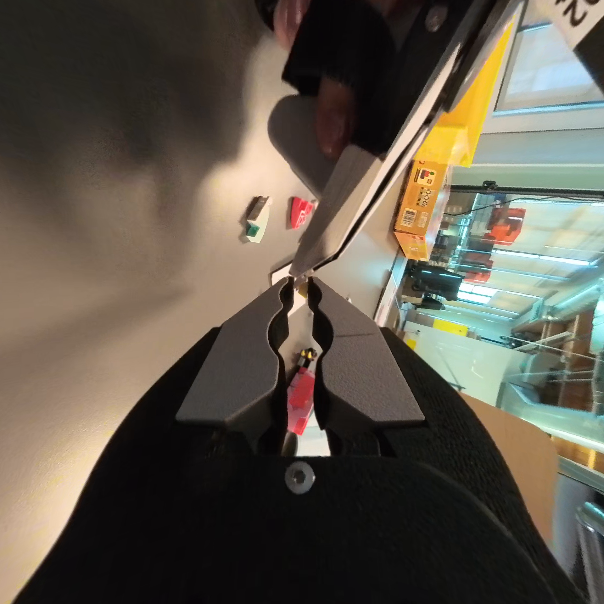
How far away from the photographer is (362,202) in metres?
0.10

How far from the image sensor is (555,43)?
2.10m

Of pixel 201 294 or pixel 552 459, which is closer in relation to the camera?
pixel 201 294

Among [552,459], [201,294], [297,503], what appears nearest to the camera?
[297,503]

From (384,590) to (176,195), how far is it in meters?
0.15

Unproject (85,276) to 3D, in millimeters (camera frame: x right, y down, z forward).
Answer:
(-88, -10, 103)

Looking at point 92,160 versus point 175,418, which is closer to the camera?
point 175,418

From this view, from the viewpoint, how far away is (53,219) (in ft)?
0.30

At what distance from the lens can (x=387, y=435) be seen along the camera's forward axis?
6.1 cm

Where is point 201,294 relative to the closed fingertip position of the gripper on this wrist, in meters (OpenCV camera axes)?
(-0.061, 0.009, 0.001)

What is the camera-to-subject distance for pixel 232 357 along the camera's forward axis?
0.08m

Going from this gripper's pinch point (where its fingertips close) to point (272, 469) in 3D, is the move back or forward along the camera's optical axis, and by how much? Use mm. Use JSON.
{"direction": "back", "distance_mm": 102}

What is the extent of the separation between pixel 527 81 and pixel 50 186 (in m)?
3.79

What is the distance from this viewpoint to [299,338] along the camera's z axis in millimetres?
282

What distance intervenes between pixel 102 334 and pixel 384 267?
19.95 inches

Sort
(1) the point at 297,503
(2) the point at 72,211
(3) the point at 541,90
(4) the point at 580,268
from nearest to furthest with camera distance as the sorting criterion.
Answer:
(1) the point at 297,503, (2) the point at 72,211, (3) the point at 541,90, (4) the point at 580,268

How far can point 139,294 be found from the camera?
0.12 m

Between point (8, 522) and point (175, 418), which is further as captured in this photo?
point (8, 522)

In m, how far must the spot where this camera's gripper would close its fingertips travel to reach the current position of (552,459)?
0.62

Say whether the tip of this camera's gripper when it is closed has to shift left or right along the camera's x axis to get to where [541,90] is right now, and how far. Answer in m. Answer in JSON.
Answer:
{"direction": "right", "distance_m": 2.283}

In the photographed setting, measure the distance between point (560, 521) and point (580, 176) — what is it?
3629mm

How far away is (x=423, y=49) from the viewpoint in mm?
76

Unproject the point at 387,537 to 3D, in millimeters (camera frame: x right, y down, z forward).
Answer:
(14, 40, 43)

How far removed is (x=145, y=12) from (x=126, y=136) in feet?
0.15

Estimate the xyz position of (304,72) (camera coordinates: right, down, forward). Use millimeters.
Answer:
(1, -89, 98)

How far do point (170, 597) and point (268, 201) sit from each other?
6.90 inches

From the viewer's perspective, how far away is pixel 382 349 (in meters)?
0.09
